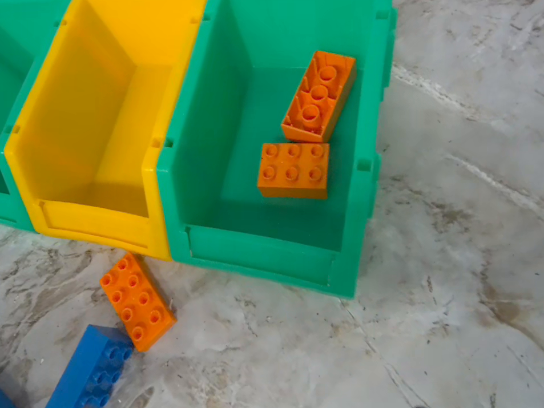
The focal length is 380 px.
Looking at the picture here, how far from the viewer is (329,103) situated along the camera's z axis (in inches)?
11.08

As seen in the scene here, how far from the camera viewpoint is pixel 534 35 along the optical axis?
0.942 feet

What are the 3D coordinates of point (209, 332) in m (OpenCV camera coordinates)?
(-0.045, 0.084, 0.265)

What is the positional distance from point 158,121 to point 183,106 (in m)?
0.018

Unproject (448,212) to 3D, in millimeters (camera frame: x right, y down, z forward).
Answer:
(114, 5, 257)

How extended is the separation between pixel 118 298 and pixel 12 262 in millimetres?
124

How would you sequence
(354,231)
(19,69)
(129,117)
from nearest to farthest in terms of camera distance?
(354,231)
(129,117)
(19,69)

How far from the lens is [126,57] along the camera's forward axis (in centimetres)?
35.3

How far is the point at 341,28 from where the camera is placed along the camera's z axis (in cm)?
27.4

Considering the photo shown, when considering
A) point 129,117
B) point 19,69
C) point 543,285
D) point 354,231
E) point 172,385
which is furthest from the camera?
point 19,69

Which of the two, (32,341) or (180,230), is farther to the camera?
(32,341)

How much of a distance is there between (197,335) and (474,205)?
203mm

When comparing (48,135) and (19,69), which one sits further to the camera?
(19,69)

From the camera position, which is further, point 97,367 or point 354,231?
point 97,367

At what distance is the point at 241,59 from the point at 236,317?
0.603 ft

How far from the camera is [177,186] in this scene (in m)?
0.231

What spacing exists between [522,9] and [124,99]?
1.085 feet

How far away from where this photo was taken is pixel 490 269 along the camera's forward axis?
0.240m

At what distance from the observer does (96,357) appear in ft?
0.804

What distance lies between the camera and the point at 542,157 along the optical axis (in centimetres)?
25.6

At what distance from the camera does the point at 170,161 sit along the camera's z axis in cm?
22.4

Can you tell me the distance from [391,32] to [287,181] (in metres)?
0.105

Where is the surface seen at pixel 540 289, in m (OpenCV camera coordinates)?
(0.155, 0.046, 0.231)
